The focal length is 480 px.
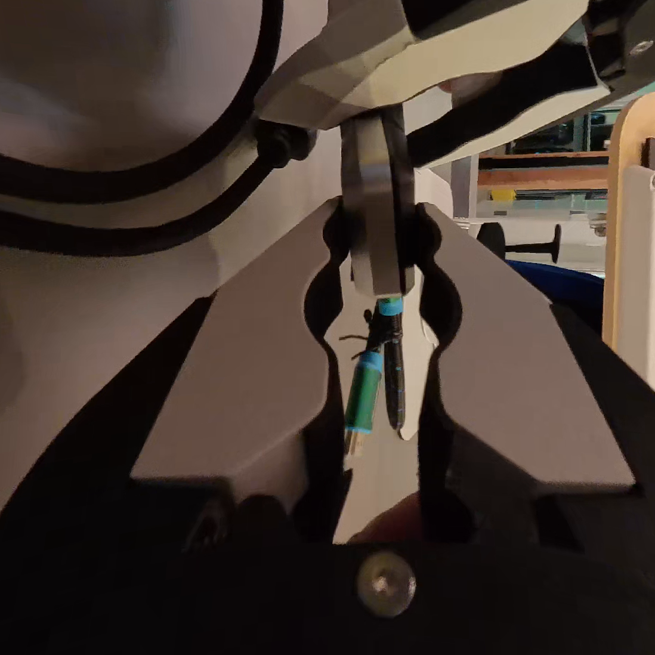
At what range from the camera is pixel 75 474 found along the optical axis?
72mm

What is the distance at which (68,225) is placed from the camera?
4.90 inches

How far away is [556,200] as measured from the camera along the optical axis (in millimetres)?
4190

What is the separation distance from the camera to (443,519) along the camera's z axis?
10.9 centimetres

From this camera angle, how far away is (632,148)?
314 mm

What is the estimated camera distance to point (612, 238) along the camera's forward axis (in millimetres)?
325

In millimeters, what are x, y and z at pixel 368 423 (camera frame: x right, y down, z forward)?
(19, 37, 203)

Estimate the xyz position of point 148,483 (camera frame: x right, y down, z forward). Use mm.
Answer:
(-22, 19, 70)

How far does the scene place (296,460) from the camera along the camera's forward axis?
7.4cm

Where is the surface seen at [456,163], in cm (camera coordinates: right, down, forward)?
(15.4, -19.4, 52.5)

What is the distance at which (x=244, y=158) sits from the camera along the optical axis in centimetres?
18.0

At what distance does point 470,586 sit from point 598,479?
0.080 feet

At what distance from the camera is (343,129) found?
130mm
